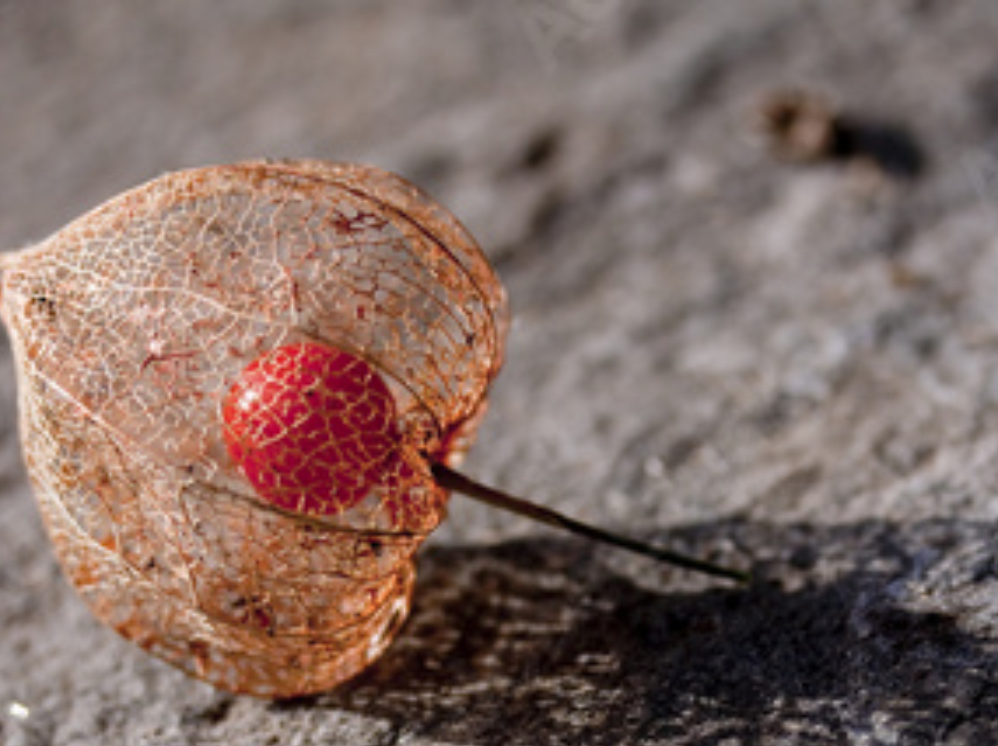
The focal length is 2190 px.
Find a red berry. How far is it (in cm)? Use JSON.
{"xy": [309, 429], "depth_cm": 15.8}
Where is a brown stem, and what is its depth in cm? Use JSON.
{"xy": [576, 527], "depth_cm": 17.2}
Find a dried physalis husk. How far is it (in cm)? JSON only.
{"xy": [257, 408], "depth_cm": 15.8}
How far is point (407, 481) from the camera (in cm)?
16.5
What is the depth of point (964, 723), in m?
0.158
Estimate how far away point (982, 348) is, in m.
0.205
